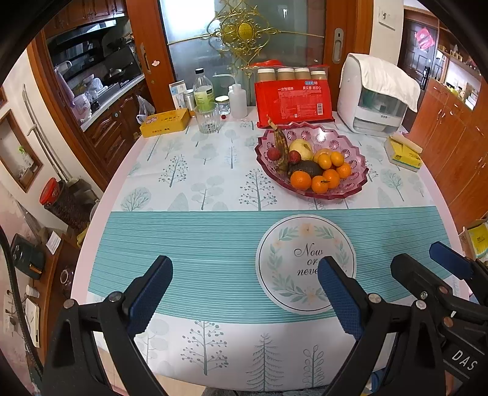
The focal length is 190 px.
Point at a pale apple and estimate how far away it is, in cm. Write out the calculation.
Position in the image: (300, 148)
Edges: (291, 141), (313, 156)
Size in the image = sqrt((313 - 291)^2 + (156 - 141)^2) = 27 px
Actual size: about 6.4 cm
Depth = focal length * actual size / size in the image = 190 * 6.4 / 27 = 45.0 cm
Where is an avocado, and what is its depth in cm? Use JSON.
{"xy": [305, 167], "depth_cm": 39.8}
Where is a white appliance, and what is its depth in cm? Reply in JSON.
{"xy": [375, 97], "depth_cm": 43.4}
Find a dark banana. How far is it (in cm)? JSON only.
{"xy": [281, 146], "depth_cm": 44.1}
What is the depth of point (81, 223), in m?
1.077
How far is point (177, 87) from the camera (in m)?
0.614
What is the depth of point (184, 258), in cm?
35.3
